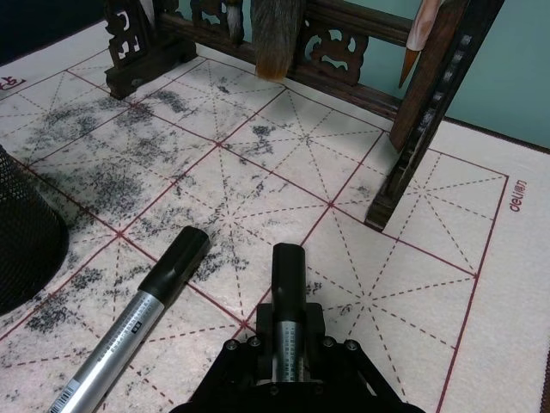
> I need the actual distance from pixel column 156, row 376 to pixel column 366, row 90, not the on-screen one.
Approximately 205 mm
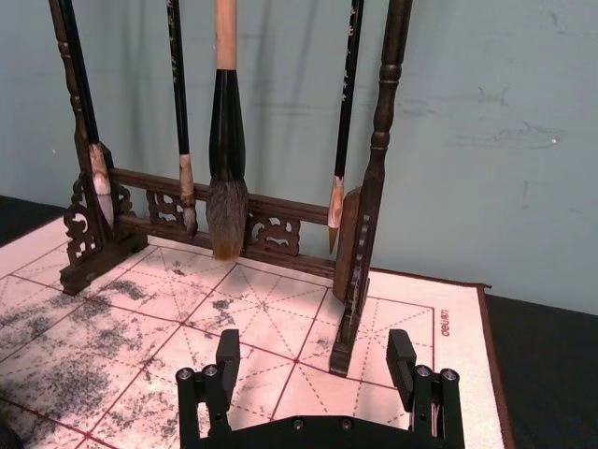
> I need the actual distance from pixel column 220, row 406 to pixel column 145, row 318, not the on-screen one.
Approximately 209 mm
